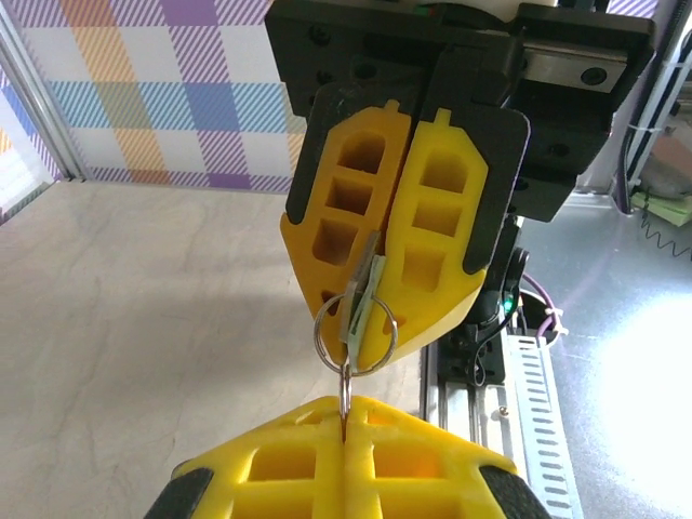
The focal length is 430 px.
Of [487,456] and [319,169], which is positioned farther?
[319,169]

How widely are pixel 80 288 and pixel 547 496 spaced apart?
24.02 inches

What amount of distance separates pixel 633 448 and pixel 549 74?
0.420 meters

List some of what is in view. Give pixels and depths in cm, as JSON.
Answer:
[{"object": "key", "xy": [362, 300], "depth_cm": 9.5}]

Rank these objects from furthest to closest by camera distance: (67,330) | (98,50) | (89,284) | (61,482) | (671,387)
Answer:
(98,50), (89,284), (67,330), (671,387), (61,482)

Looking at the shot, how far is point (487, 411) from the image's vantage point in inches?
16.80

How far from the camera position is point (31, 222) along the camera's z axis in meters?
0.718

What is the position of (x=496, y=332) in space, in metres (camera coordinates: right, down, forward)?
(0.176, 0.080, 0.476)

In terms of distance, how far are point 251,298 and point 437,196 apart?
0.485 m

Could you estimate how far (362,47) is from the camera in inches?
4.48

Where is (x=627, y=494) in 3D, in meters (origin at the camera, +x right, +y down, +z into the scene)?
(0.250, 0.203, 0.365)

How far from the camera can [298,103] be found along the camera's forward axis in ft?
0.474

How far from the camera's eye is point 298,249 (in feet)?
0.347

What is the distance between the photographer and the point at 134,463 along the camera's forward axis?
0.402 m

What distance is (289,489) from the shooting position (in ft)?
0.194

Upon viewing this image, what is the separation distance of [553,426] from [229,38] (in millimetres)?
694

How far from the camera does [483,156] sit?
0.098m

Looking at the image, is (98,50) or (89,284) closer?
(89,284)
